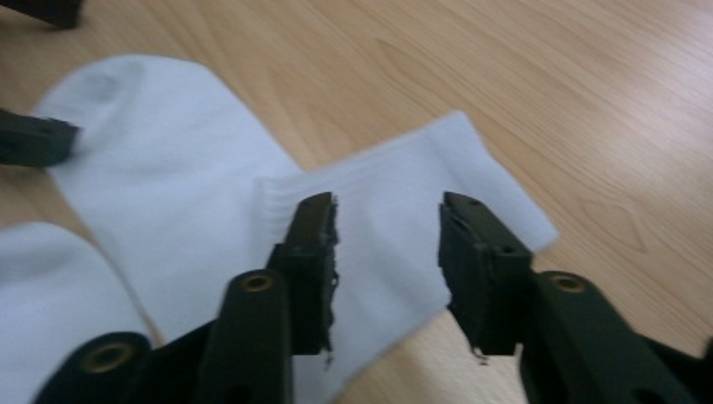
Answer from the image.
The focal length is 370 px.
Query: Is the camera more than 300 millimetres away from the surface at 110,88?
1. Yes
2. No
Result: 2. No
Query: From the camera's point of view, is the surface at 660,105 or the surface at 641,330 farther away?
1. the surface at 660,105
2. the surface at 641,330
Result: 1. the surface at 660,105
Query: Now find how far the surface at 523,61 is from the surface at 110,88.
1. 93 millimetres
2. 435 millimetres
3. 201 millimetres
Result: 3. 201 millimetres
Query: Camera-wise, the surface at 66,276 or the surface at 523,61, which is closer?
1. the surface at 66,276
2. the surface at 523,61
Result: 1. the surface at 66,276
Query: Work out whether the surface at 688,194 or the surface at 656,334 is the more distant one.
1. the surface at 688,194
2. the surface at 656,334
Result: 1. the surface at 688,194
Query: Give an estimate of the distance between the surface at 66,276 and the surface at 660,105.
1. 588 millimetres
2. 274 millimetres
3. 128 millimetres
Result: 2. 274 millimetres
Query: In the actual world, the surface at 656,334 is how far from the surface at 688,194?
1. 68 millimetres
2. 15 millimetres
3. 31 millimetres
4. 147 millimetres
Result: 1. 68 millimetres
